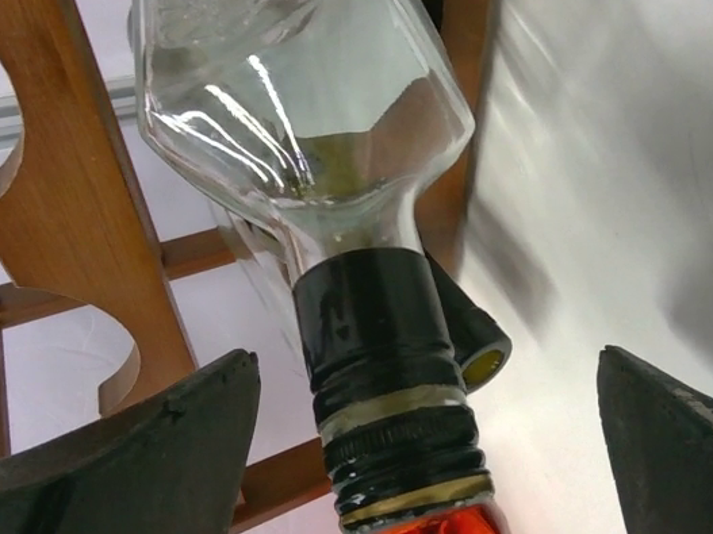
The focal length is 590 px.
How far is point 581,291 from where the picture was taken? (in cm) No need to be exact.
about 18 cm

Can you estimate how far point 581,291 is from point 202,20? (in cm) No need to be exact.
about 13 cm

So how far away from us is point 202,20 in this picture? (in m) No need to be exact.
about 0.13 m

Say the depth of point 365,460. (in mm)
about 100 mm

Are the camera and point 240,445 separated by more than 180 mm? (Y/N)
N

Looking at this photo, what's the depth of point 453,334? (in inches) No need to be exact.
about 8 in

